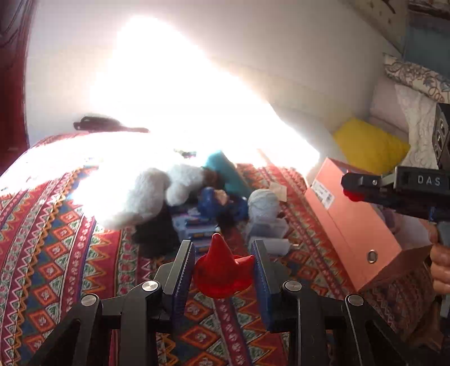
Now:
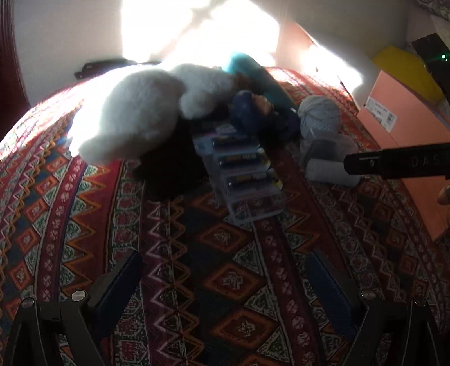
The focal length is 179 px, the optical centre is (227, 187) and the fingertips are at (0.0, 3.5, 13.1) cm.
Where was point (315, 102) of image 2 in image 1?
[259, 196]
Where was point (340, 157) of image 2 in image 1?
[275, 235]
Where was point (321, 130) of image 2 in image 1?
[262, 216]
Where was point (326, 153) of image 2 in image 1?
[263, 232]
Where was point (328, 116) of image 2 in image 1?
[267, 207]
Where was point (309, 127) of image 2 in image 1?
[253, 213]
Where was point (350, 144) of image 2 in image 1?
[283, 226]
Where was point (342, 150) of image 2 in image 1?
[276, 230]
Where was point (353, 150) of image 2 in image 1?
[285, 230]
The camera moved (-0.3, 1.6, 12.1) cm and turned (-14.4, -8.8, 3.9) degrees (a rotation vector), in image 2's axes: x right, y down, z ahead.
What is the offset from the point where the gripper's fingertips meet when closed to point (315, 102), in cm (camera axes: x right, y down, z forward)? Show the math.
In image 1: (259, 196)
Lens distortion: too large to triangulate
Depth by eye ≈ 18.4 cm
Right of the camera ≈ 10.9 cm
Down from the camera ≈ -10.5 cm
From the fingertips = (right, down, depth) - fingertips = (10.9, -10.5, 18.4) - (0.0, 3.5, 13.1) = (10.9, -14.0, 5.3) cm
Would closing now pinch that exact spot? no
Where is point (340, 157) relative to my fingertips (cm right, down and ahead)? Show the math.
In image 1: (275, 235)
Lens distortion: too large to triangulate
Depth by eye ≈ 18.3 cm
Right of the camera ≈ 13.7 cm
Down from the camera ≈ -3.6 cm
From the fingertips = (right, down, depth) - fingertips = (13.7, -3.6, 18.3) - (0.0, 3.5, 13.1) = (13.7, -7.1, 5.2) cm
Would closing now pinch that exact spot? no
